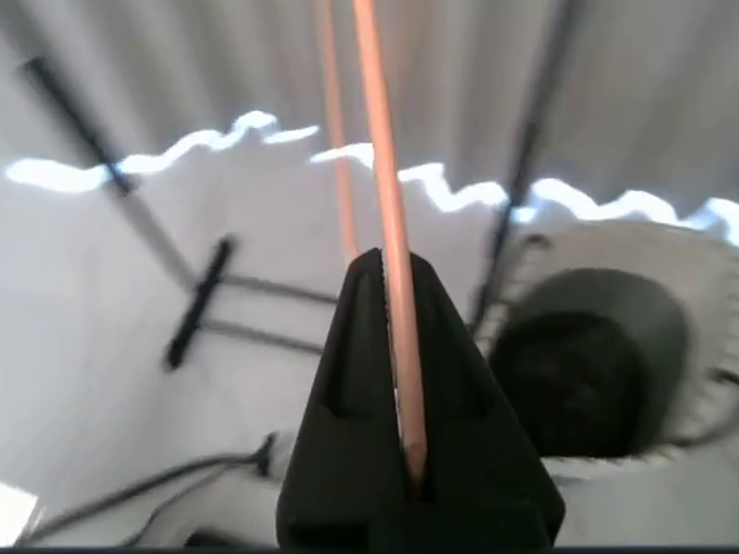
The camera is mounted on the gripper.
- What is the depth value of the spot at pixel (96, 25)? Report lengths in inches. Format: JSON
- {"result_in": 52.3}
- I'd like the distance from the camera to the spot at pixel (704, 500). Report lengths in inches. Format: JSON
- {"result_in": 41.2}
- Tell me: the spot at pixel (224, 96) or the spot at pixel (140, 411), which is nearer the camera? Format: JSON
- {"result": "spot at pixel (140, 411)"}
